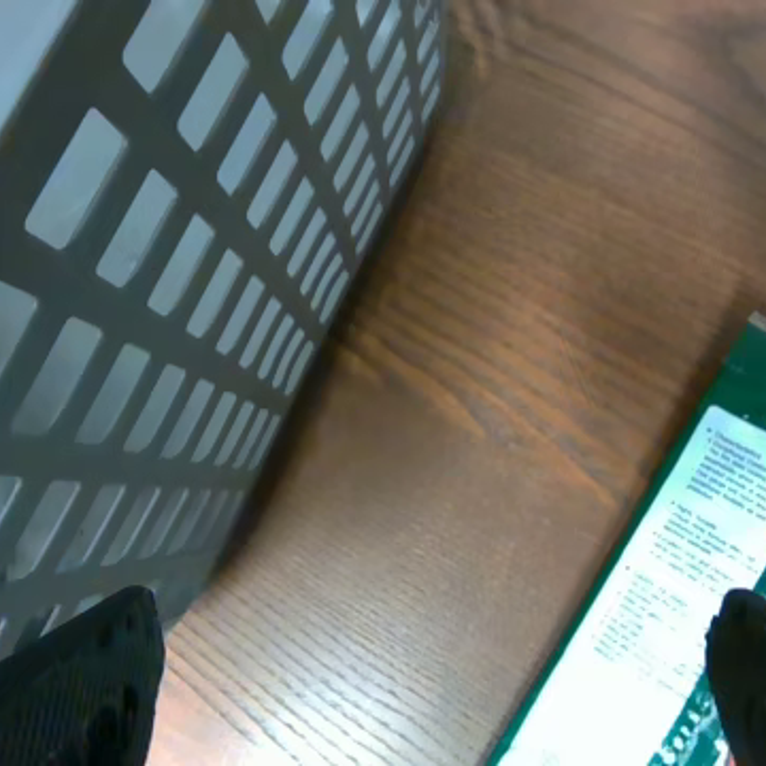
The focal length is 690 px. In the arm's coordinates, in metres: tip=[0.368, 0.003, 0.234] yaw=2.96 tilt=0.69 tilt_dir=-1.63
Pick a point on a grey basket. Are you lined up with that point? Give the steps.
Grey basket: pixel (147, 152)
Where the gripper would land, going straight down: (473, 570)
Offset right in the picture ≈ -0.067 m
Offset up in the picture ≈ 0.097 m
Picture right, in the arm's axes = (cos(yaw), sin(yaw)) = (cos(2.96), sin(2.96)) = (-0.984, 0.181)
Picture up, in the arm's axes = (-sin(yaw), cos(yaw)) = (-0.181, -0.984)
Move = offset right * picture right + offset up * picture up = -0.067 * (-0.984, 0.181) + 0.097 * (-0.181, -0.984) = (0.048, -0.108) m
Goal = tip + move = (0.368, 0.003) + (0.048, -0.108) = (0.416, -0.105) m
Length of the move = sqrt(0.048^2 + (-0.108)^2) = 0.118 m
Lined up (within 0.02 m)? 0.118 >= 0.02, so no
